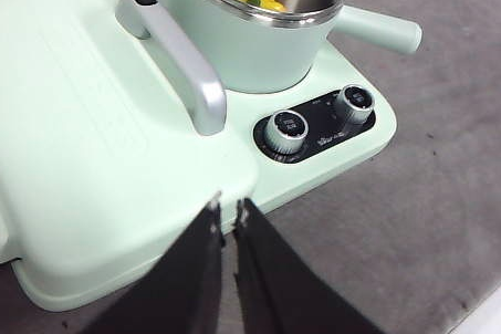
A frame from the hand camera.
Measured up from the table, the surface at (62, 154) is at 0.088 m.
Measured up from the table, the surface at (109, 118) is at 0.089 m.
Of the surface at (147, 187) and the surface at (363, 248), the surface at (147, 187) is higher.
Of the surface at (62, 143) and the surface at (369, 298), the surface at (62, 143) is higher.
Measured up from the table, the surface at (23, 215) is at 0.086 m.
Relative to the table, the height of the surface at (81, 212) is 0.088 m.
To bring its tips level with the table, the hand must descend 0.266 m.
